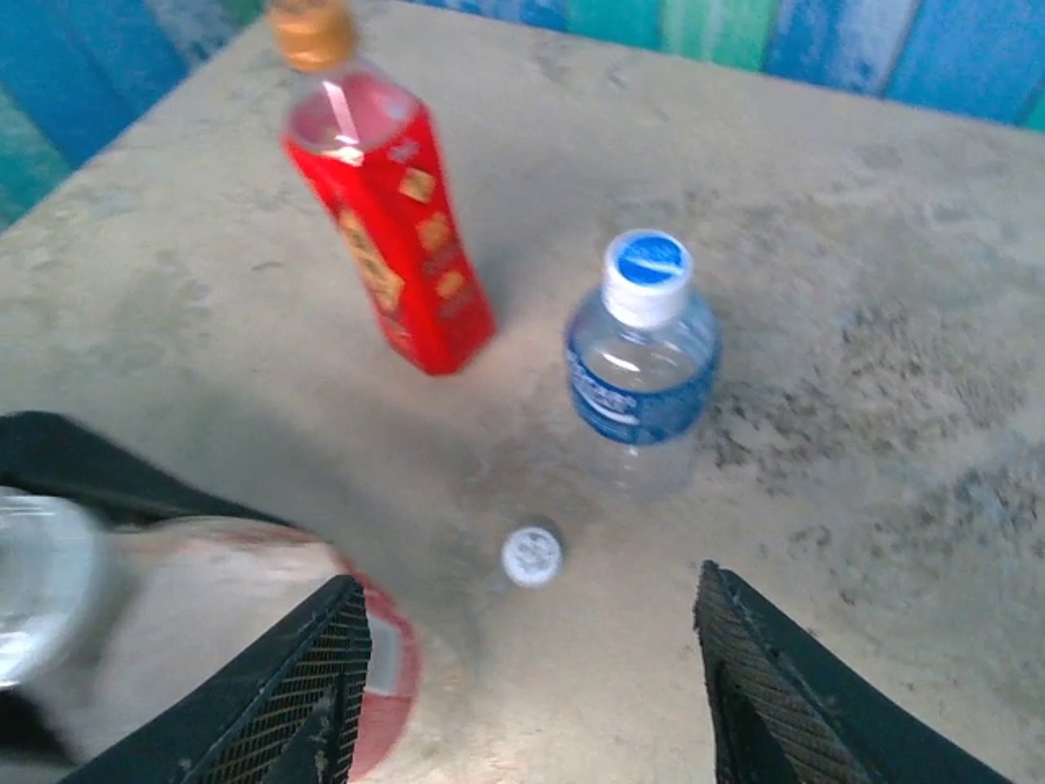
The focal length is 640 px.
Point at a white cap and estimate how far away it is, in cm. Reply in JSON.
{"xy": [647, 276], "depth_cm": 22.6}
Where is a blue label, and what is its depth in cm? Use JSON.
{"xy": [629, 417], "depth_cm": 26.7}
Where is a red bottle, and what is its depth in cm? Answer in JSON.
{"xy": [356, 131], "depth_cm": 26.3}
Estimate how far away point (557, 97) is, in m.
0.54
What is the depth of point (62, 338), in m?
0.47
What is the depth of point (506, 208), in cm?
47.7
